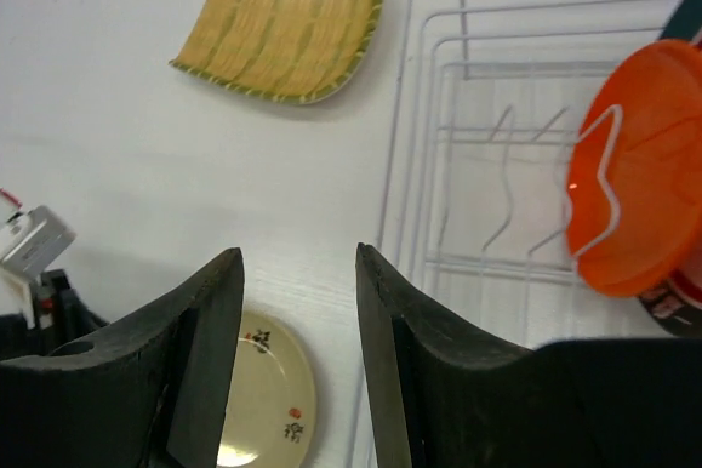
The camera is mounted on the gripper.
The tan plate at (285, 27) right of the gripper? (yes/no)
no

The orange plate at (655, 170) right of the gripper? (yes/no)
yes

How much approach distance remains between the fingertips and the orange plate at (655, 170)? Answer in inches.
4 inches

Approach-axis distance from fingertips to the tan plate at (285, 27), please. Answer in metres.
0.37 metres

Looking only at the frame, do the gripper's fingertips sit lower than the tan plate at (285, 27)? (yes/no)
yes

